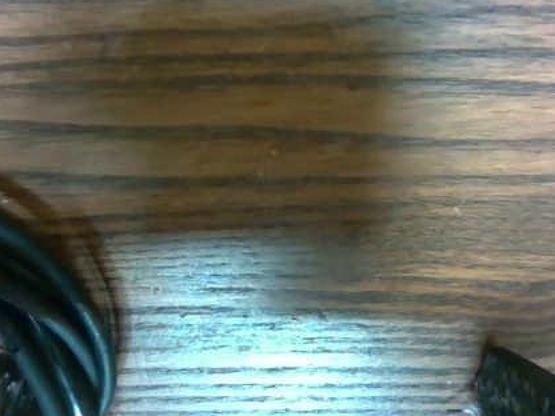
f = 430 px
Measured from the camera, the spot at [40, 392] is 0.085 m away.
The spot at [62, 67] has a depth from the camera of 0.074 m.
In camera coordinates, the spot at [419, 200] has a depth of 0.083 m.
